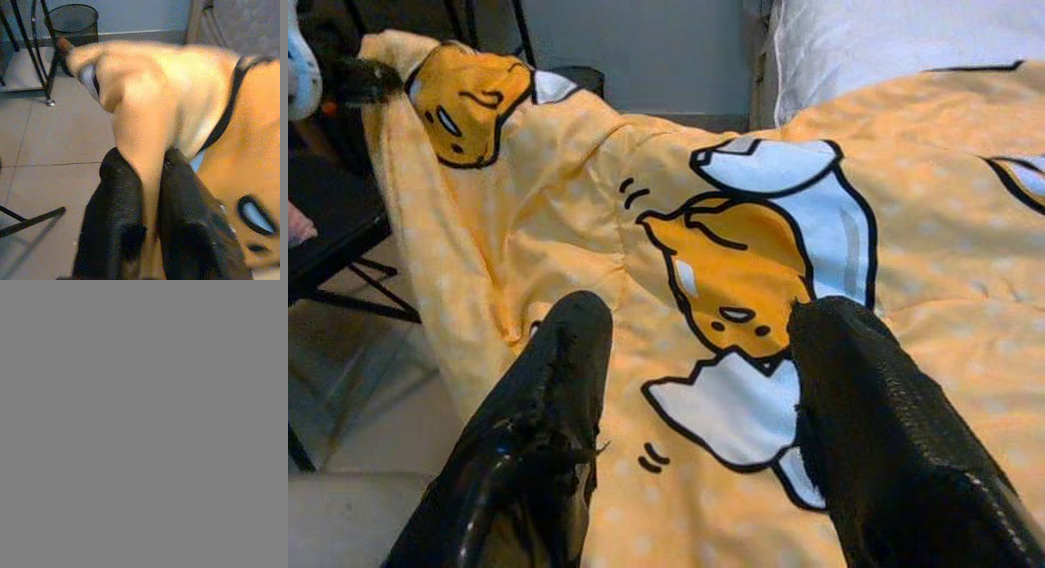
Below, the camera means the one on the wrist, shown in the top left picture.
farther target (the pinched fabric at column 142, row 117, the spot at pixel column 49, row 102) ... The spot at pixel column 49, row 102.
